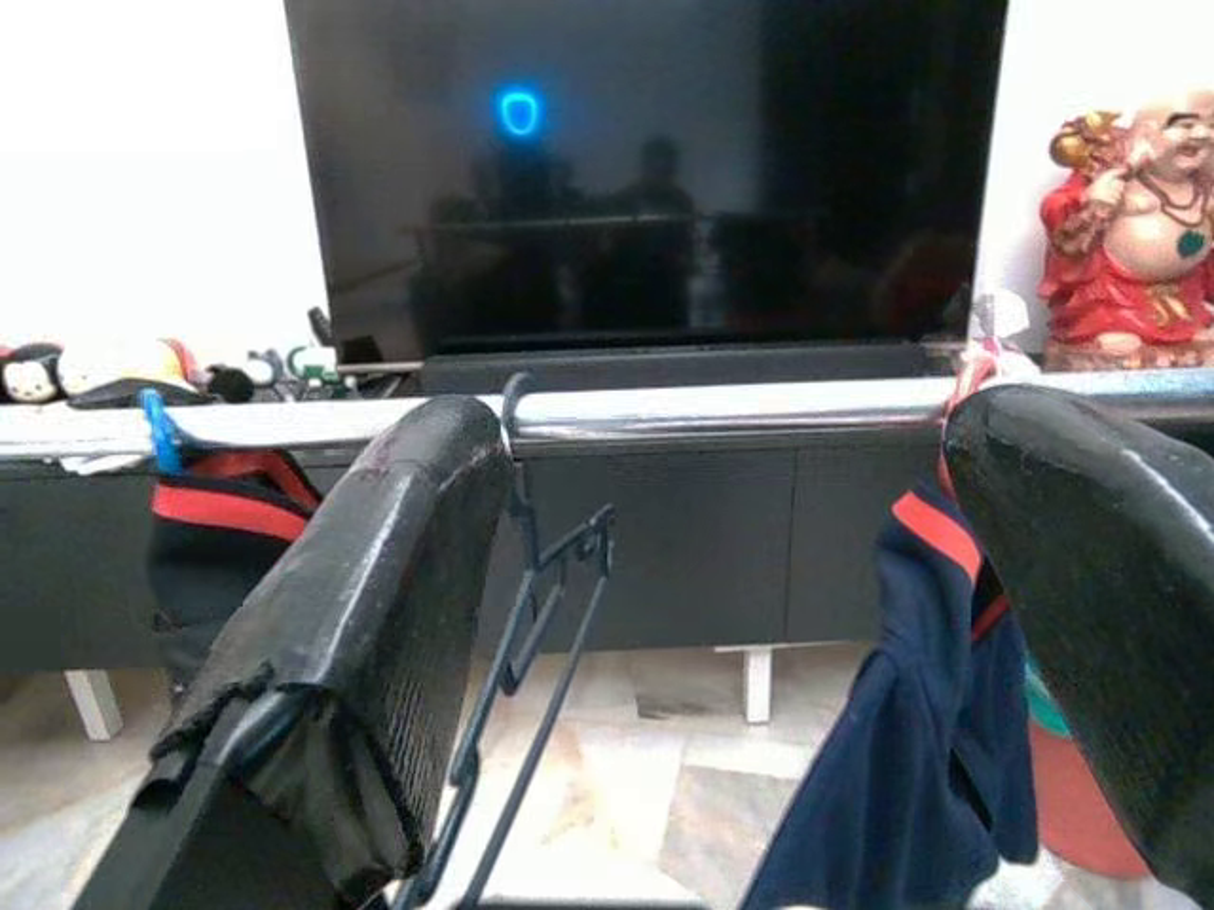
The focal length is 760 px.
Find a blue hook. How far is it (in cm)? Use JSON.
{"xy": [162, 427], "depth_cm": 32.5}
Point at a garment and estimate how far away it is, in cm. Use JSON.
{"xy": [913, 728], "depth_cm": 32.9}
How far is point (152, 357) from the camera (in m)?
1.265
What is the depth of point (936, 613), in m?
0.329
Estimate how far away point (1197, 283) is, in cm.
118.3
